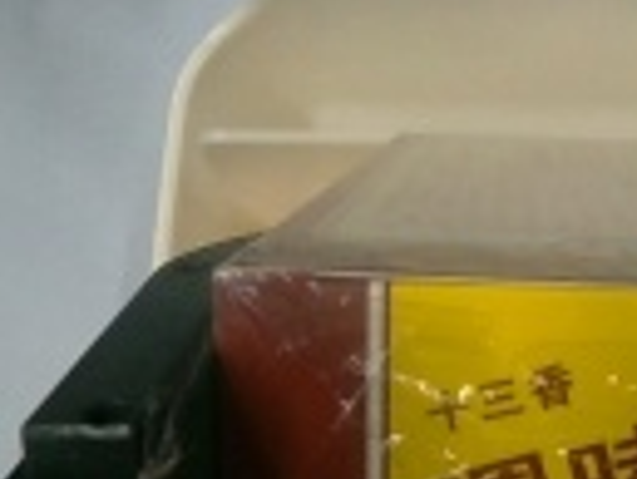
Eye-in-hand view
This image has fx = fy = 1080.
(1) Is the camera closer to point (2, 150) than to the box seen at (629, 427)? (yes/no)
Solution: no
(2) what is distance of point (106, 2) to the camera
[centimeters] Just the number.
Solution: 28.7
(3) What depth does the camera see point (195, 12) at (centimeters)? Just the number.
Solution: 28.3
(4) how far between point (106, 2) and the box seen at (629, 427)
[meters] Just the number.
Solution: 0.239
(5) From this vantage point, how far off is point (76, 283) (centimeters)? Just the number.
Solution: 26.8
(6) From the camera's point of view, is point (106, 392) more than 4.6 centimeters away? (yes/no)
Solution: yes
